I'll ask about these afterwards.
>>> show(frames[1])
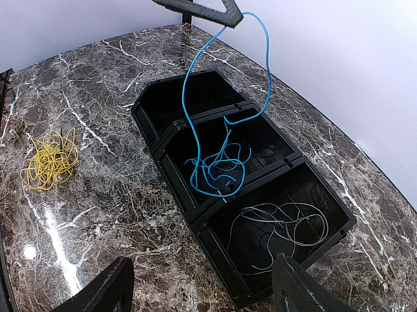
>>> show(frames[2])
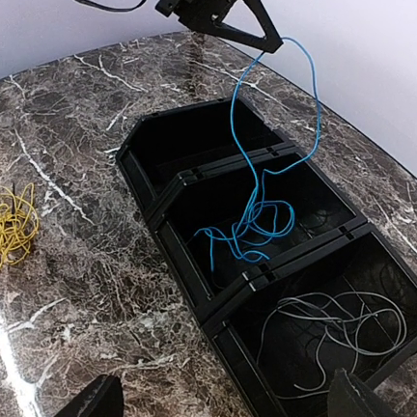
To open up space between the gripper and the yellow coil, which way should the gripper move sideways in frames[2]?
right
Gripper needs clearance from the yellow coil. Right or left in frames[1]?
right
